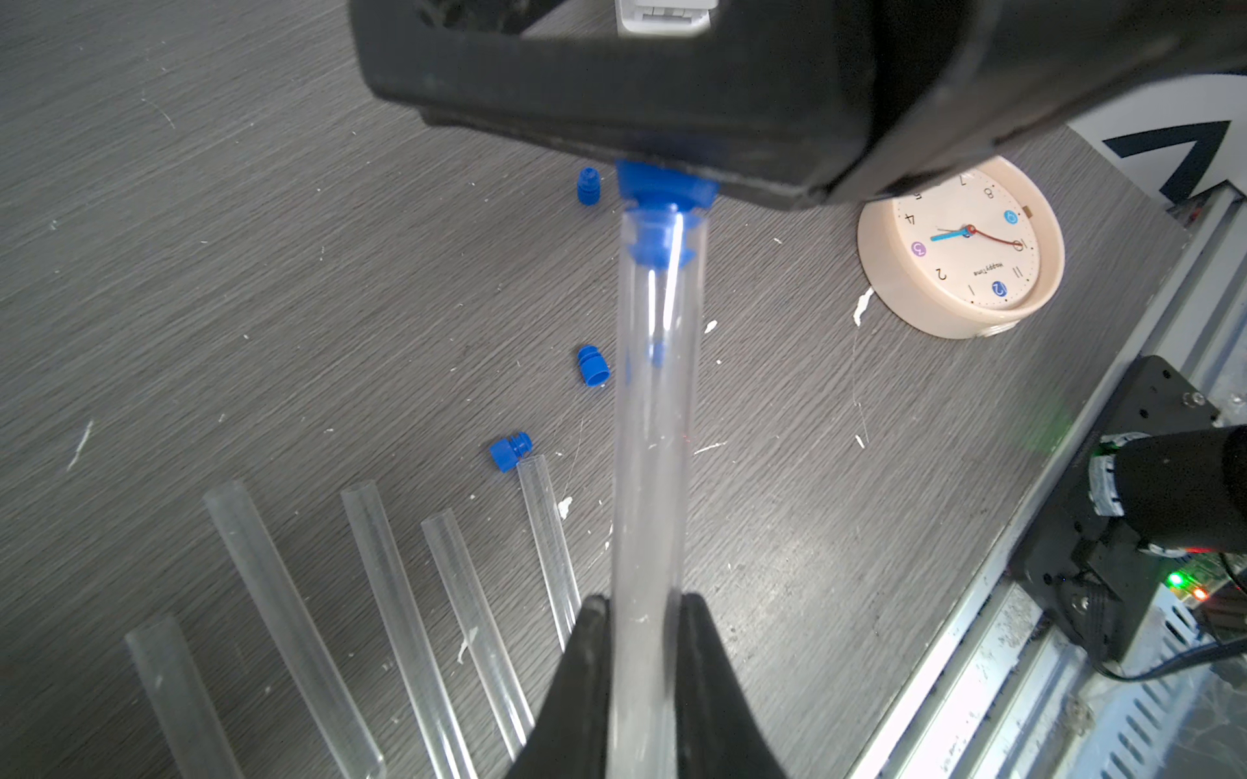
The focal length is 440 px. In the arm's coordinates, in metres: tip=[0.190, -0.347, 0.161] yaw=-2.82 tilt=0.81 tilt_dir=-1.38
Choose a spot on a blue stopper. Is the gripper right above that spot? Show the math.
Blue stopper: at (595, 371)
Spot straight below the gripper: (630, 623)
Error right in the picture ≈ -0.002 m
Error up in the picture ≈ 0.104 m
Picture right, in the arm's axes = (cos(yaw), sin(yaw)) = (cos(-2.82), sin(-2.82)) = (-0.949, -0.316)
Picture up, in the arm's axes = (-sin(yaw), cos(yaw)) = (0.316, -0.949)
Move = error right × picture right + error up × picture up = -0.002 × (-0.949, -0.316) + 0.104 × (0.316, -0.949) = (0.035, -0.098) m
Goal = tip + move = (0.190, -0.347) + (0.035, -0.098) = (0.225, -0.445) m
Distance to move = √(0.035² + (-0.098)²) = 0.104 m
Lined up (within 0.02 m)? 0.104 ≥ 0.02, so no
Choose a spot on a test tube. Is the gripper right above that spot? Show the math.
Test tube: at (236, 517)
Spot straight below the gripper: (630, 623)
Error right in the picture ≈ -0.175 m
Error up in the picture ≈ 0.026 m
Picture right, in the arm's axes = (cos(yaw), sin(yaw)) = (cos(-2.82), sin(-2.82)) = (-0.949, -0.316)
Picture up, in the arm's axes = (-sin(yaw), cos(yaw)) = (0.316, -0.949)
Move = error right × picture right + error up × picture up = -0.175 × (-0.949, -0.316) + 0.026 × (0.316, -0.949) = (0.174, 0.031) m
Goal = tip + move = (0.190, -0.347) + (0.174, 0.031) = (0.364, -0.316) m
Distance to move = √(0.174² + 0.031²) = 0.177 m
Lined up (within 0.02 m)? 0.177 ≥ 0.02, so no
